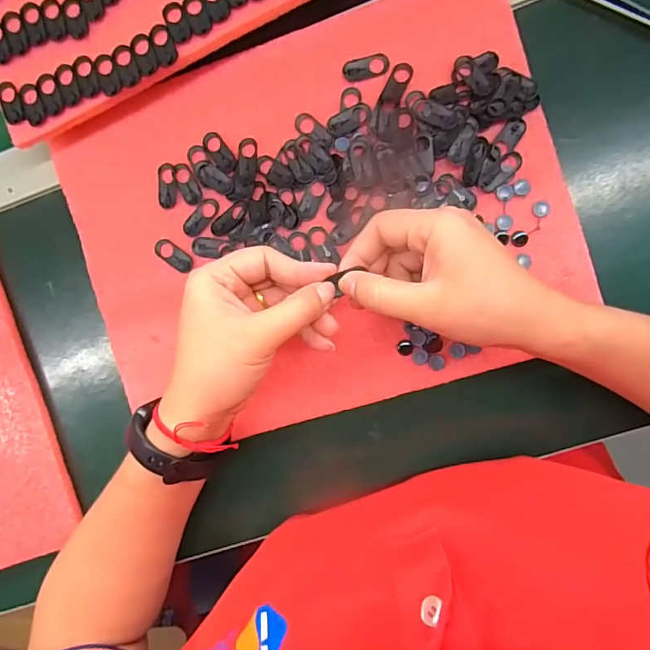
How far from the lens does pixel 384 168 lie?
326 mm

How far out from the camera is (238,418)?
1.118ft

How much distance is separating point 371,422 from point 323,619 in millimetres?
143

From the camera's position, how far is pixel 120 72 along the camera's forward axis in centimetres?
31.3

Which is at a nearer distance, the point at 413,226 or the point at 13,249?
the point at 413,226

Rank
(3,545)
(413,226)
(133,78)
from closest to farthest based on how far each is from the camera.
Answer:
(413,226), (133,78), (3,545)

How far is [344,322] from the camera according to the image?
0.34 metres

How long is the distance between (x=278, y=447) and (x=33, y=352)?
208 mm

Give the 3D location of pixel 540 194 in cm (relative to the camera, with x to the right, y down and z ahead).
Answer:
(14.5, -8.8, 32.0)

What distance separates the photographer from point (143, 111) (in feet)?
1.13

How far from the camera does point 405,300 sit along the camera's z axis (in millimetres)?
252

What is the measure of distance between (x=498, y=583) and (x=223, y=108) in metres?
0.33

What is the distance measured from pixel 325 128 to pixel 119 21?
154 mm

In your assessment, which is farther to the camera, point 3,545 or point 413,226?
point 3,545

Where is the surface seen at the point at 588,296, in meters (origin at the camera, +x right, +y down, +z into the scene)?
(0.178, -0.019, 0.321)

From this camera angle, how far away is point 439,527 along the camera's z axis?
0.802 feet

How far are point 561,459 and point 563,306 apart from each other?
173 millimetres

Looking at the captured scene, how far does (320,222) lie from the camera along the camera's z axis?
1.095 ft

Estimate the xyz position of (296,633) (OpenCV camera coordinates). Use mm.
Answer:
(-13, 143, 220)

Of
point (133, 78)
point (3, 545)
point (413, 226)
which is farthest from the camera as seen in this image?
point (3, 545)

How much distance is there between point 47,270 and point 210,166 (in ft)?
0.50

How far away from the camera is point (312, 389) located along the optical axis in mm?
340

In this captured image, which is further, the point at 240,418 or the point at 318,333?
the point at 240,418
